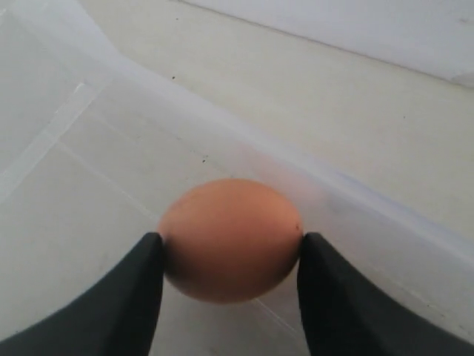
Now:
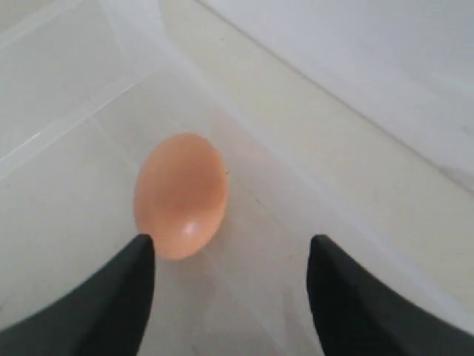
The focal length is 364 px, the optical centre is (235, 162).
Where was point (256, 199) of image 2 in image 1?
[232, 168]
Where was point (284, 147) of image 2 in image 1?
[254, 103]
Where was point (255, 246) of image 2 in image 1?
hidden
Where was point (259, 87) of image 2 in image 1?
[216, 47]
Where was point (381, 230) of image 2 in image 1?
[381, 165]
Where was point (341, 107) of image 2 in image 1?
[309, 41]
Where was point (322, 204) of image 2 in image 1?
[307, 154]
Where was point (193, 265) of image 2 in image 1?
hidden
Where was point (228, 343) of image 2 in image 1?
[227, 334]
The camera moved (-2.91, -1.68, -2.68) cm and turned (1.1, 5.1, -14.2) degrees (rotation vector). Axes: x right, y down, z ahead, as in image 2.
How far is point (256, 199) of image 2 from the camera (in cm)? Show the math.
In image 1: (232, 168)
Lens distortion: small
Without the rotation = (232, 168) rotated by (-1.1, -5.1, 14.2) degrees = (198, 170)
Parallax in x = 198 - 256 = -58 px
Pixels from centre = 198 - 235 = -37 px
Depth = (focal length · move right - pixels from centre · move ahead) / parallax = (364 · (-2.91) - (-37) · (-2.68)) / (-58) = (-1059.24 - 99.16) / (-58) = -1158.4 / (-58) = 20.0 cm
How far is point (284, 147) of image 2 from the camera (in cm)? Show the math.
In image 1: (254, 103)
Lens distortion: small
Without the rotation = (254, 103) rotated by (-1.1, -5.1, 14.2) degrees = (235, 113)
Parallax in x = 235 - 284 = -49 px
Pixels from centre = 235 - 235 = 0 px
Depth = (focal length · move right - pixels from centre · move ahead) / parallax = (364 · (-2.91) - 0 · (-2.68)) / (-49) = (-1059.24 - 0) / (-49) = -1059.24 / (-49) = 21.6 cm
